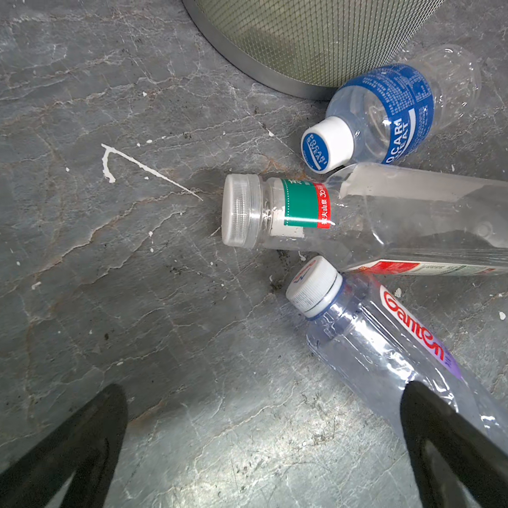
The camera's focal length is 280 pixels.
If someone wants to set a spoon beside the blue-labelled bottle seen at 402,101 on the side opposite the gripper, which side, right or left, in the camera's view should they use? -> right
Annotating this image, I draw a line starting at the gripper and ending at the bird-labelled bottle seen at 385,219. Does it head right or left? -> right
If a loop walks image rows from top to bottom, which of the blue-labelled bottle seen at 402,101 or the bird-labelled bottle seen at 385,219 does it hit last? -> the bird-labelled bottle
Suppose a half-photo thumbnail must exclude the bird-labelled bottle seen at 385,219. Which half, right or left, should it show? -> left
